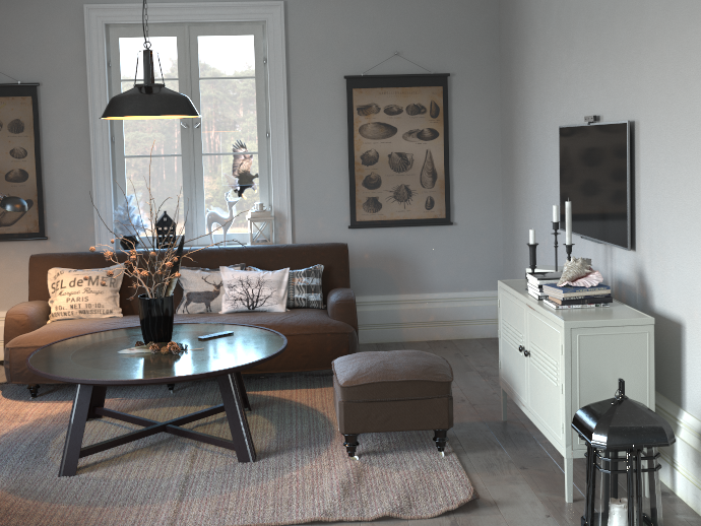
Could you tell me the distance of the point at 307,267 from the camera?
6145mm

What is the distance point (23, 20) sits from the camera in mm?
6403

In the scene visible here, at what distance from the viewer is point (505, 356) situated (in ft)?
15.5

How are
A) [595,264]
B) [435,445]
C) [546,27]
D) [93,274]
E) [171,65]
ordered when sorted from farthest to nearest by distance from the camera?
1. [171,65]
2. [93,274]
3. [546,27]
4. [595,264]
5. [435,445]

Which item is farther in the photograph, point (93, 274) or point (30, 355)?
point (93, 274)

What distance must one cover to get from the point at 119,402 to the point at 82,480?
49.8 inches

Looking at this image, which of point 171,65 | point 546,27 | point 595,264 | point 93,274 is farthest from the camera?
point 171,65

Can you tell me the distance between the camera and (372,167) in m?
6.67

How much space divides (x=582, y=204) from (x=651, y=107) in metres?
0.97

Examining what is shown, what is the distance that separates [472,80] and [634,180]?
8.91ft

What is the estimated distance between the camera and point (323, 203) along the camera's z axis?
6.72 m

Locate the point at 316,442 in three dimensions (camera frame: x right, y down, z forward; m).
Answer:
(-0.17, 0.90, 4.60)

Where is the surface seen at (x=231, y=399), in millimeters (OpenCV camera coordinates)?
(-569, 650, 4353)

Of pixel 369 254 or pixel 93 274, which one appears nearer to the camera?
pixel 93 274

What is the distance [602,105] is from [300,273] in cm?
234

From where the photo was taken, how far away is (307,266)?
20.2 feet

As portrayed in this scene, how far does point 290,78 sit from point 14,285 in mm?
2527

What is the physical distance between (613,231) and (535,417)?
3.25 feet

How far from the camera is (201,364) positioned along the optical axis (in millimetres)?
4288

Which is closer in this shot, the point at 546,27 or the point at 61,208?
the point at 546,27

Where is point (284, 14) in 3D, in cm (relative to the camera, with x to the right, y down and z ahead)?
(-48, -182, 653)

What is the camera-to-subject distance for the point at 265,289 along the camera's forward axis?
583cm

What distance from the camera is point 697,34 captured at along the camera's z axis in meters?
3.46
